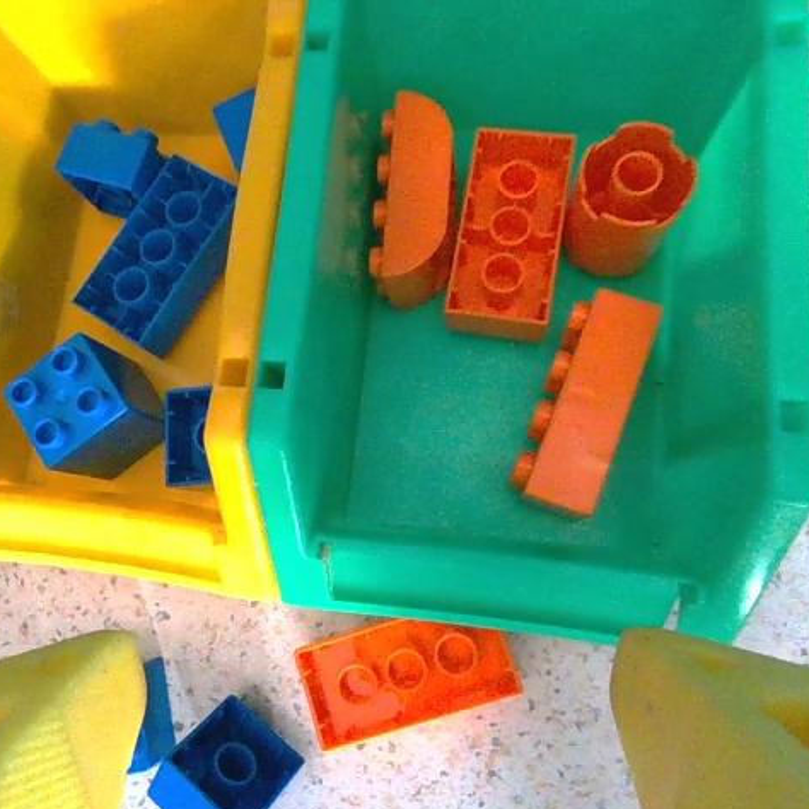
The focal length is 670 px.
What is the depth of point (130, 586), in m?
0.236
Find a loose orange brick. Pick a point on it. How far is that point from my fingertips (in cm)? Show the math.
Where the fingertips would meet: at (376, 664), depth ≈ 9.3 cm
Loose orange brick: at (407, 678), depth ≈ 20.7 cm
Forward = object depth - fingertip depth = 20.7 - 9.3 = 11.4 cm
Right of the fingertips ≈ 1.1 cm
Down from the fingertips ≈ 4.7 cm
Distance = sqrt(forward^2 + right^2 + down^2) = sqrt(11.4^2 + 1.1^2 + 4.7^2) = 12.4 cm
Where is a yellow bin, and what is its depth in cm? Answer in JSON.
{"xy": [5, 120], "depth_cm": 22.1}
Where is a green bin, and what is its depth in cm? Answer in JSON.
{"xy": [500, 589], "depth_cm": 17.6}
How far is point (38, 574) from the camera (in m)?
0.243
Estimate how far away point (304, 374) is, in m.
0.162
